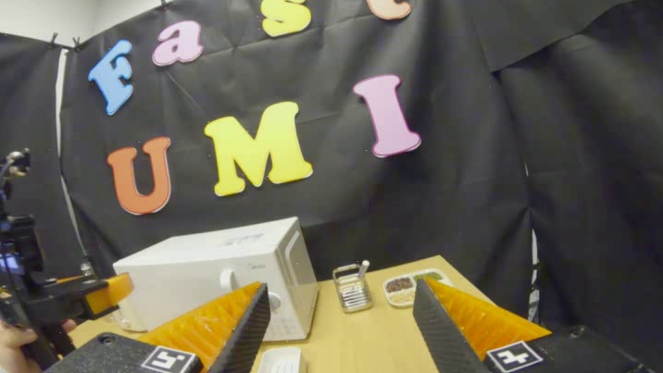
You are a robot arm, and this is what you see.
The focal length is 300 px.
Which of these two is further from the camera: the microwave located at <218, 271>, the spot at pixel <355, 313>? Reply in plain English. Given the microwave located at <218, 271> and the spot at pixel <355, 313>, the farther one from the lens is the spot at pixel <355, 313>.
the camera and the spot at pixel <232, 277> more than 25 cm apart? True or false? True
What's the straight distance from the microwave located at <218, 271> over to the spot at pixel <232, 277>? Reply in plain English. From the microwave located at <218, 271> to the spot at pixel <232, 277> it is 3.4 cm.
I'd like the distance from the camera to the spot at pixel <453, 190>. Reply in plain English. The range from the camera to the spot at pixel <453, 190> is 94.5 cm.
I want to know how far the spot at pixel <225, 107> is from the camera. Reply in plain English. The distance from the camera to the spot at pixel <225, 107> is 98.7 cm.
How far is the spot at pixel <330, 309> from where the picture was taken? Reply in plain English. The distance from the camera to the spot at pixel <330, 309> is 68.3 cm.
